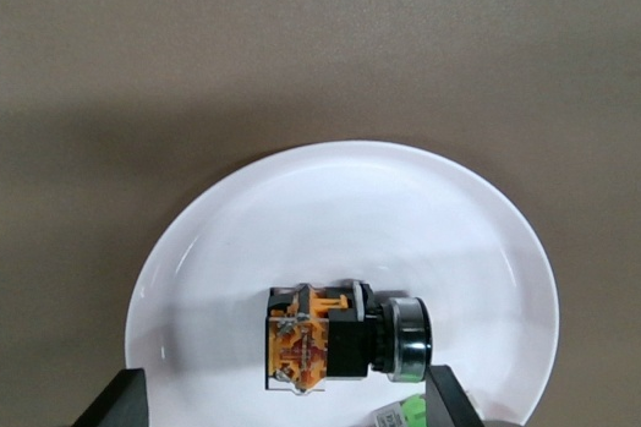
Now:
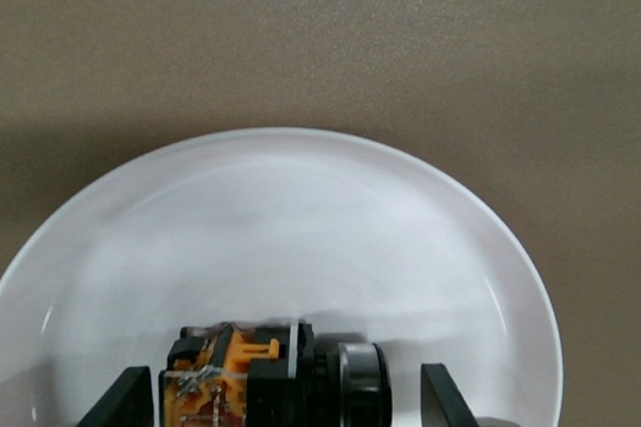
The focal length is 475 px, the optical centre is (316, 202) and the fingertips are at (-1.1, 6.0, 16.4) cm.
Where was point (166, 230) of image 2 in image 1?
[258, 215]
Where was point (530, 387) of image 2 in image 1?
[534, 331]
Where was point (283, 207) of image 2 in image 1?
[345, 196]
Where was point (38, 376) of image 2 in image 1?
[166, 324]
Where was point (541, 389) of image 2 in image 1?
[542, 334]
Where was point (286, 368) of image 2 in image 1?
[356, 315]
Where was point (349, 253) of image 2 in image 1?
[396, 229]
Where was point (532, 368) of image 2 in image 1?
[535, 316]
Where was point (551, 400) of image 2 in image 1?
[549, 343]
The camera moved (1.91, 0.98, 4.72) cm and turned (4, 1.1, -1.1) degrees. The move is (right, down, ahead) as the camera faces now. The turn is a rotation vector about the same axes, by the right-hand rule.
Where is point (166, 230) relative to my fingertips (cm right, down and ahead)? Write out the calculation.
Same point in image 1: (258, 215)
Lens distortion: small
Without the rotation = (258, 215) rotated by (-4, -1.1, 1.1) degrees = (248, 247)
Parallax in x = 248 - 166 = 82 px
Pixels from centre = 248 - 316 = -68 px
Depth = (focal length * move right - pixels from centre * move ahead) / parallax = (475 * 1.91 - (-68) * 4.72) / 82 = (907.25 - (-320.96)) / 82 = 1228.21 / 82 = 15.0 cm
Right of the camera = (x - centre x) * depth / focal length = (166 - 316) * 15.0 / 475 = -4.7 cm
Down from the camera = (y - centre y) * depth / focal length = (230 - 202) * 15.0 / 475 = 0.9 cm
From the fingertips = (right, down, depth) - fingertips = (-4.7, 0.9, 15.0) - (-1.1, 6.0, 16.4) = (-3.6, -5.1, -1.4) cm
Between the fingers? no
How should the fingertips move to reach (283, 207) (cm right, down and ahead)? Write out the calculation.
Same point in image 1: (345, 196)
Lens distortion: small
Without the rotation = (345, 196) rotated by (-4, -1.1, 1.1) degrees = (336, 230)
Parallax in x = 336 - 283 = 53 px
Pixels from centre = 336 - 316 = 20 px
Depth = (focal length * move right - pixels from centre * move ahead) / parallax = (475 * 1.91 - 20 * 4.72) / 53 = (907.25 - 94.4) / 53 = 812.85 / 53 = 15.3 cm
Right of the camera = (x - centre x) * depth / focal length = (283 - 316) * 15.3 / 475 = -1.1 cm
Down from the camera = (y - centre y) * depth / focal length = (207 - 202) * 15.3 / 475 = 0.2 cm
From the fingertips = (right, down, depth) - fingertips = (-1.1, 0.2, 15.3) - (-1.1, 6.0, 16.4) = (0.0, -5.8, -1.1) cm
Between the fingers? no
